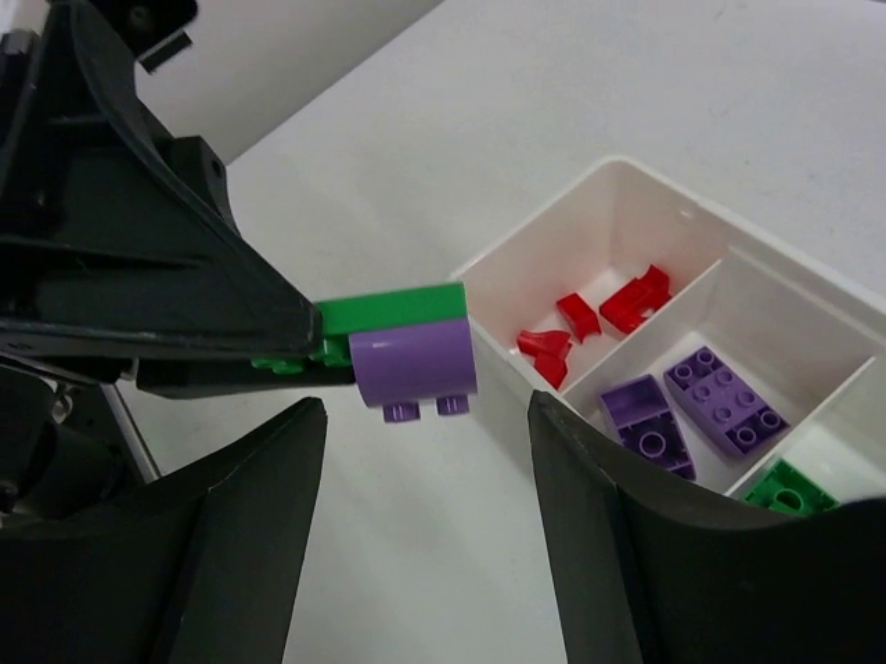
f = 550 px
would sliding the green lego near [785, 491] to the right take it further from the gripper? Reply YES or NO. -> YES.
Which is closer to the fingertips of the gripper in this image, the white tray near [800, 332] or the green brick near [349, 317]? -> The green brick.
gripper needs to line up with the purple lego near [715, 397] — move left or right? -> Right.
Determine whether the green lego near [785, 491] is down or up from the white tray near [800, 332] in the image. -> Down.
